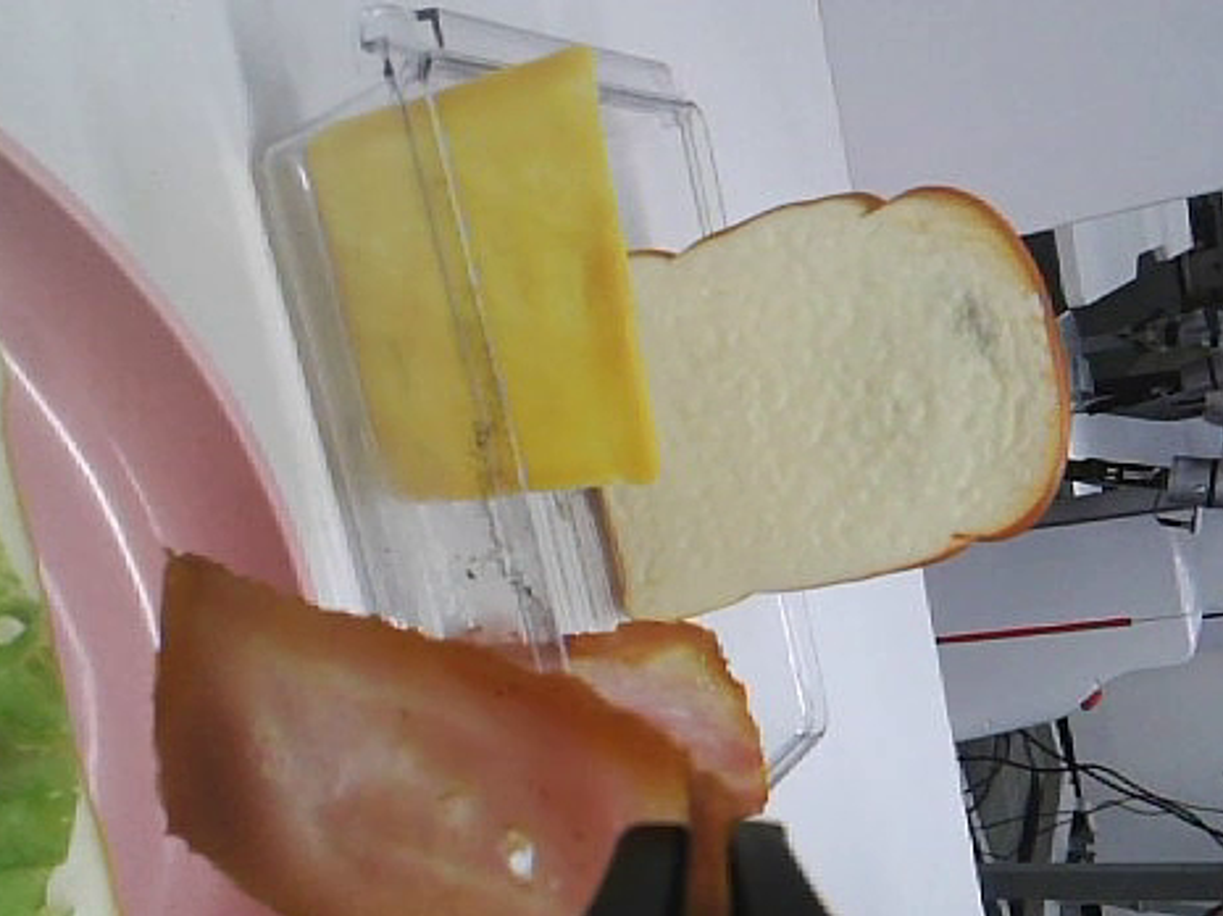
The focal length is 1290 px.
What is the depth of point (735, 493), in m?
0.362
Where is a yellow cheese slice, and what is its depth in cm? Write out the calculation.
Location: (543, 330)
Endpoints: (447, 91), (515, 487)
Span in pixels = sqrt((515 - 447)^2 + (487 - 91)^2) = 402 px
Actual span ≈ 7.8 cm
Distance = focal length * actual span / span in pixels = 1290 * 7.8 / 402 = 25.0 cm
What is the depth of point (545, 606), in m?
0.269
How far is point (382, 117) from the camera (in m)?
0.262
